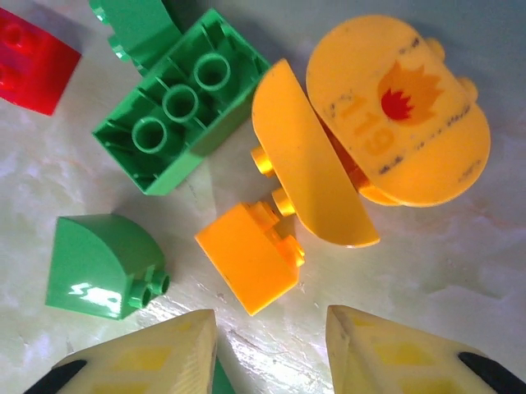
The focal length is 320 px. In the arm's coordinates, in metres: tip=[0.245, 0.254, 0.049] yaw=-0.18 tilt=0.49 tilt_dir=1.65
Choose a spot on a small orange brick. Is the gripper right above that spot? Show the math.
Small orange brick: at (251, 256)
Where the gripper would land: (277, 306)
Gap right in the image ≈ -0.008 m
Gap up in the image ≈ 0.017 m
Image right, in the arm's axes = (cos(yaw), sin(yaw)) = (cos(-0.18), sin(-0.18)) = (0.984, -0.179)
Image up, in the arm's axes = (-sin(yaw), cos(yaw)) = (0.179, 0.984)
Move = gap right × image right + gap up × image up = -0.008 × (0.984, -0.179) + 0.017 × (0.179, 0.984) = (-0.005, 0.018) m
New position = tip + move = (0.245, 0.254) + (-0.005, 0.018) = (0.240, 0.272) m
Distance to move = √((-0.005)² + 0.018²) = 0.019 m
Lined up (within 0.02 m)? 0.019 < 0.02, so yes
